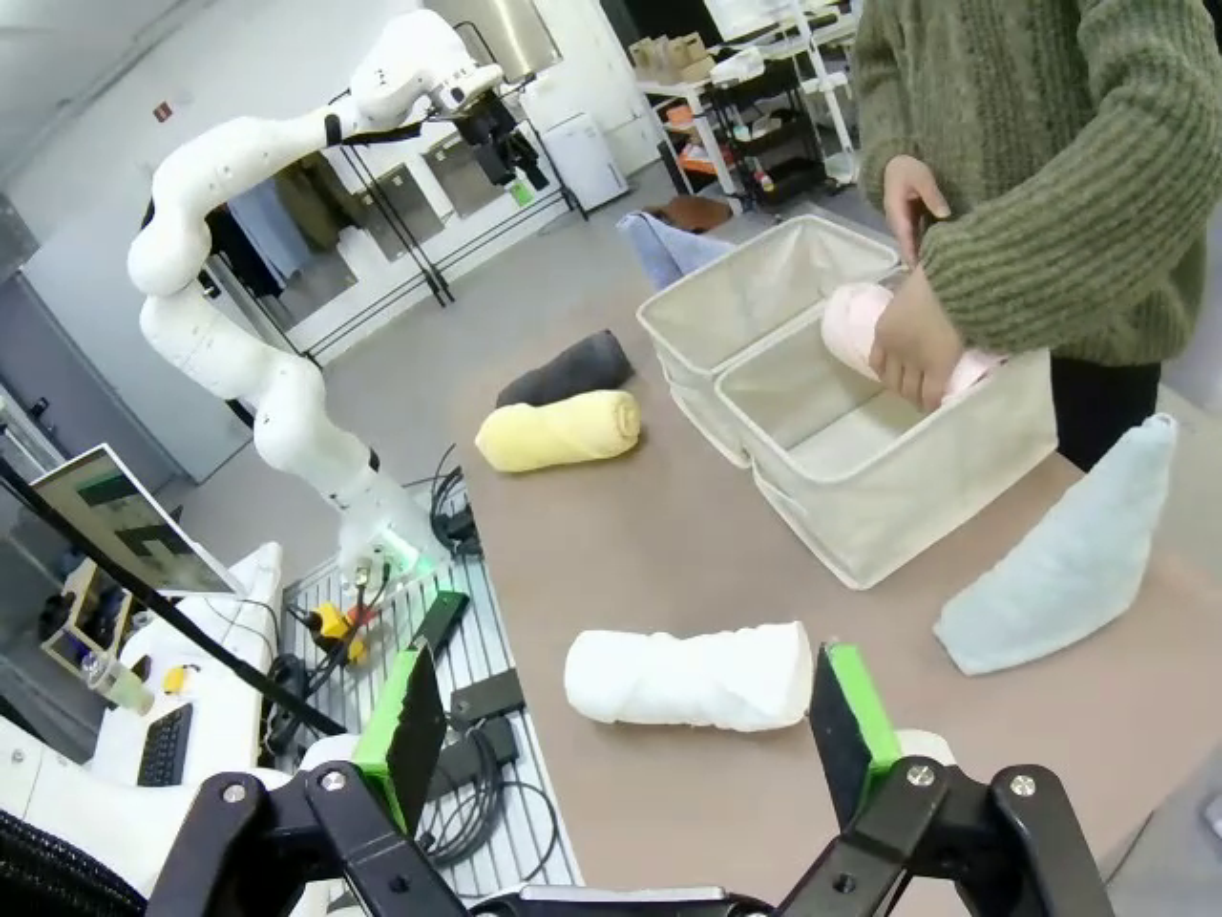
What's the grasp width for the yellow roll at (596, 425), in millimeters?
About 78 millimeters across.

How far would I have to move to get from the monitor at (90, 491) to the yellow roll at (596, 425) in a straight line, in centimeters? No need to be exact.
Looks like 88 centimeters.

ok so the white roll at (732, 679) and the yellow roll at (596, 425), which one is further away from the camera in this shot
Looks like the yellow roll.

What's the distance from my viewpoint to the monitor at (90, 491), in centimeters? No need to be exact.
I'd estimate 95 centimeters.

